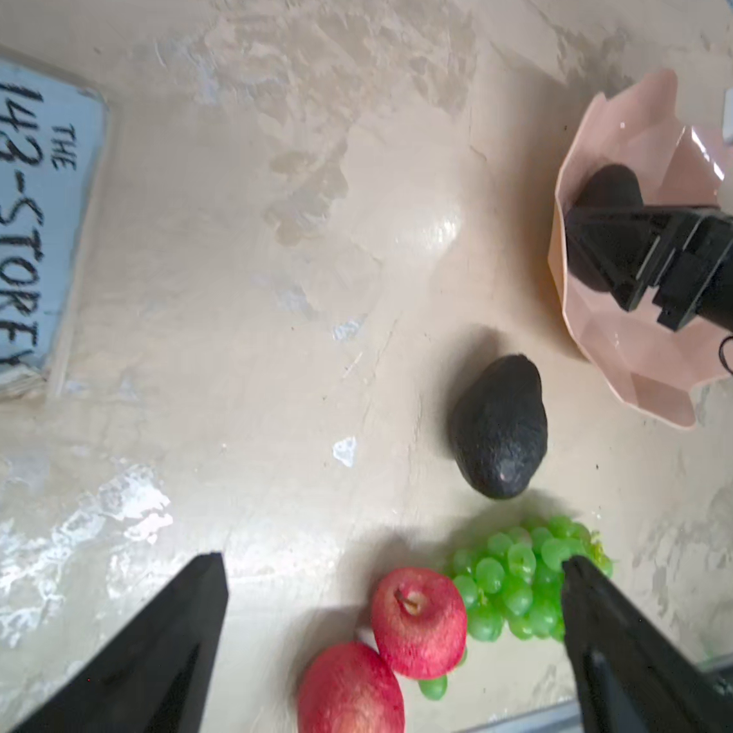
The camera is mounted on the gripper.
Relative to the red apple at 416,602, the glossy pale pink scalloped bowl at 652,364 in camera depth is farther.
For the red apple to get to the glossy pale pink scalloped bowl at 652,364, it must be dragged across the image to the right.
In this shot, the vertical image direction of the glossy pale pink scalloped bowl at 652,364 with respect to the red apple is up.
